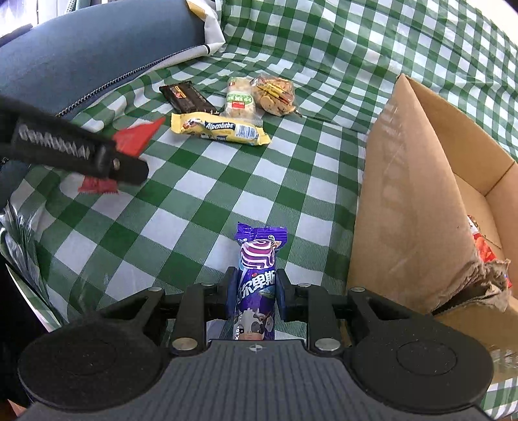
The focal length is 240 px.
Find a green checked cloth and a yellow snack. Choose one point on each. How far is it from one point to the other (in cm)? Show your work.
Green checked cloth: pixel (87, 250), depth ≈ 16.6 cm
Yellow snack: pixel (204, 124), depth ≈ 25.1 cm
Gap in the image plane ≈ 15.5 cm
Depth gap = 25.1 − 16.6 = 8.5 cm
Distance = √(gap in the image plane² + depth gap²) = √(15.5² + 8.5²) = 17.7 cm
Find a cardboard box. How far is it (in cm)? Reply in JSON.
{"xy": [434, 168], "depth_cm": 11.5}
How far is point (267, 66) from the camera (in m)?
0.457
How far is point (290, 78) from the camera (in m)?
0.437
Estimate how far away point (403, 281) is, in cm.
11.3
